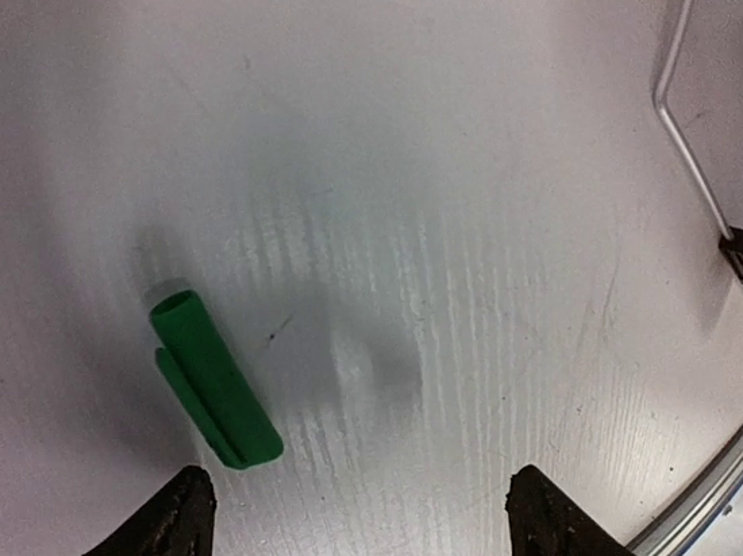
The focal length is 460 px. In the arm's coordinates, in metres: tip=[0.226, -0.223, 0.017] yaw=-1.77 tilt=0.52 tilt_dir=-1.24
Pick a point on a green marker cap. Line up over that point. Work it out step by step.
Green marker cap: at (214, 379)
Spot straight below the gripper: (332, 444)
Error right in the picture ≈ -0.028 m
Error up in the picture ≈ 0.026 m
Picture right, in the arm's axes = (cos(yaw), sin(yaw)) = (cos(-1.77), sin(-1.77)) = (-0.198, -0.980)
Picture up, in the arm's axes = (-sin(yaw), cos(yaw)) = (0.980, -0.198)
Move = error right × picture right + error up × picture up = -0.028 × (-0.198, -0.980) + 0.026 × (0.980, -0.198) = (0.031, 0.022) m
Target = tip + move = (0.226, -0.223) + (0.031, 0.022) = (0.257, -0.201) m
Length of the move = √(0.031² + 0.022²) = 0.038 m
Lined up before moving (within 0.02 m)? 0.038 ≥ 0.02, so no
